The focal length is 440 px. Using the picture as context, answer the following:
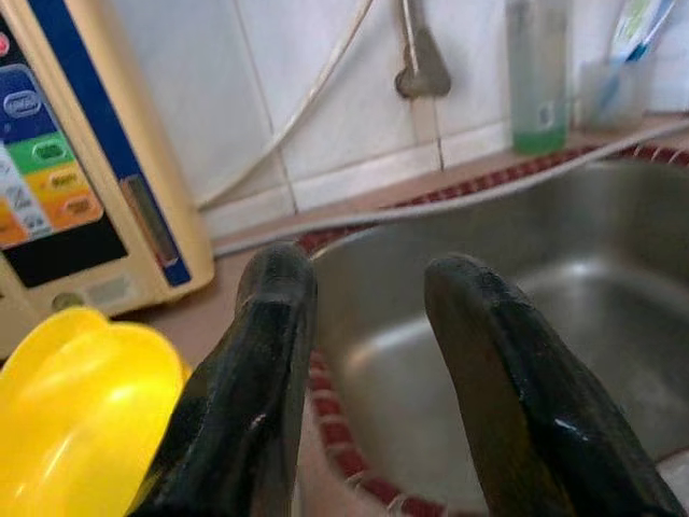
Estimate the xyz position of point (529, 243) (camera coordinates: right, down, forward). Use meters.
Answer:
(0.212, -0.019, 0.501)

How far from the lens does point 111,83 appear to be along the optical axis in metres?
0.267

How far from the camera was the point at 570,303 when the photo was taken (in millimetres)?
497

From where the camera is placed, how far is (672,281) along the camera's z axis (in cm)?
45.2

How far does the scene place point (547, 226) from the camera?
1.640 feet

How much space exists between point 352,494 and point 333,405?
0.190ft

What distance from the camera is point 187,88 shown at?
0.423 m

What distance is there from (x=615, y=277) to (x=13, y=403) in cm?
55.8

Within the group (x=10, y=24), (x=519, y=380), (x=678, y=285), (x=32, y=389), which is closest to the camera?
(x=519, y=380)

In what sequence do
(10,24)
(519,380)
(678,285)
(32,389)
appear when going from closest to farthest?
(519,380)
(32,389)
(10,24)
(678,285)

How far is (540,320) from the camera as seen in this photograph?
0.072 meters

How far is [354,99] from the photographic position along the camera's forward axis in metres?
0.475

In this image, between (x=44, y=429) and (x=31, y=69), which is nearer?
(x=44, y=429)

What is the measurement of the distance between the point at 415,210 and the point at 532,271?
0.181 meters

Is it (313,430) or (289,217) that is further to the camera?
(289,217)

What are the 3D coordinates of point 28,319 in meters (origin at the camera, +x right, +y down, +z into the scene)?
(-0.220, 0.041, 0.293)

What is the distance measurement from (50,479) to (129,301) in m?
0.142

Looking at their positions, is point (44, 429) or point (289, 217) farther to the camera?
point (289, 217)

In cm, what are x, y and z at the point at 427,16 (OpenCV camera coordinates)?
(8.8, -26.9, 46.9)

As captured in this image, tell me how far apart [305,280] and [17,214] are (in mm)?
273

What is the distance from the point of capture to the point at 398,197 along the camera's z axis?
478 mm

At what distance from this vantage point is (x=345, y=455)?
0.657 ft

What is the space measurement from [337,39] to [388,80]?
2.79 inches
